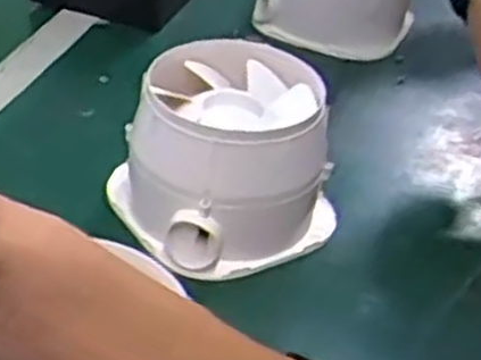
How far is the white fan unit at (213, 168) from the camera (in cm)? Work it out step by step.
Endpoints: (221, 39), (221, 282)
Actual size ~ 16.0 cm
Apparent size = 282 - 39 = 243 px
Focal length ~ 890 px
Depth = focal length * actual size / apparent size = 890 * 16.0 / 243 = 58.6 cm
